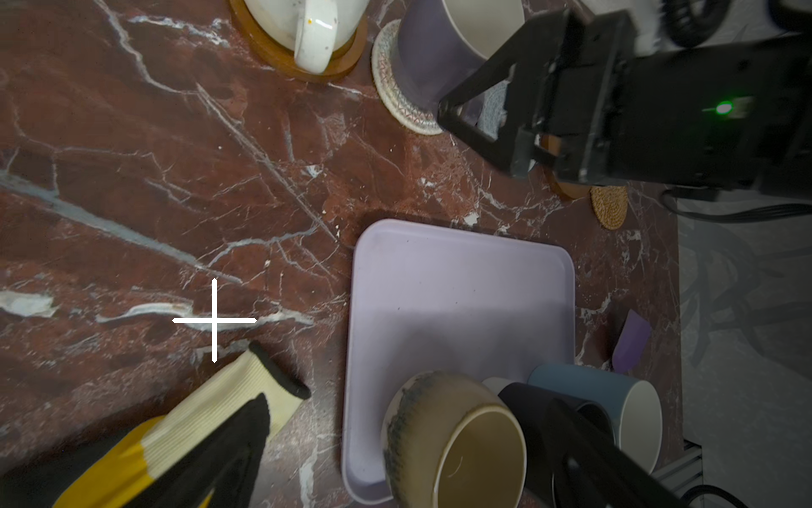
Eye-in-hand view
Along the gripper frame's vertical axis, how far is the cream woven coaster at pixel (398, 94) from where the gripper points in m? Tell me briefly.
The cream woven coaster at pixel (398, 94) is 0.092 meters up.

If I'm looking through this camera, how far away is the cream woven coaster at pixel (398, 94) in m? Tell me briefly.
Depth: 0.272 meters.

